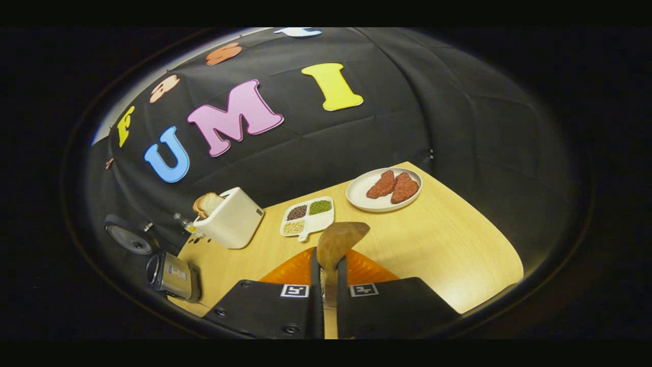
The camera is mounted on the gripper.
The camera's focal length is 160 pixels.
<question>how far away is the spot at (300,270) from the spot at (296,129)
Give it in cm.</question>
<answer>Best guess: 52.5 cm.</answer>
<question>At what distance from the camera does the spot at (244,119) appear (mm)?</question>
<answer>About 437 mm.</answer>
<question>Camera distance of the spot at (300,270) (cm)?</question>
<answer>9.9 cm or so.</answer>
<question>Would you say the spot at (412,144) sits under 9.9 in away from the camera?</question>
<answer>No</answer>
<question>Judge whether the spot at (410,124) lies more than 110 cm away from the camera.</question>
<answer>No</answer>
